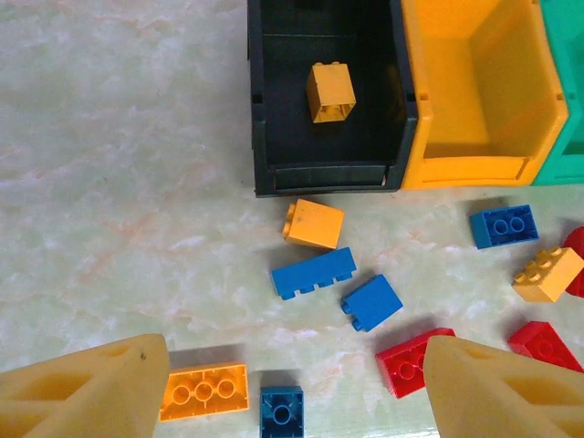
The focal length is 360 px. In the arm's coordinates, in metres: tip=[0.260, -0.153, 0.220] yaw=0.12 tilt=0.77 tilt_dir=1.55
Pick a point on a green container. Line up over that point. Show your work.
Green container: pixel (566, 91)
Going straight down, the gripper lands at: (262, 316)
Gap right in the picture: about 0.227 m
Gap up in the picture: about 0.173 m
Picture right, in the arm's axes = (cos(yaw), sin(yaw)) = (cos(0.12), sin(0.12)) = (0.993, 0.120)
Picture up, in the arm's axes = (-sin(yaw), cos(yaw)) = (-0.120, 0.993)
Move = gap right * picture right + gap up * picture up = 0.227 * (0.993, 0.120) + 0.173 * (-0.120, 0.993) = (0.205, 0.199) m
Target = tip + move = (0.260, -0.153) + (0.205, 0.199) = (0.465, 0.046) m
Distance to move = sqrt(0.205^2 + 0.199^2) = 0.286 m
Already lined up (within 0.02 m)? 0.286 >= 0.02, so no
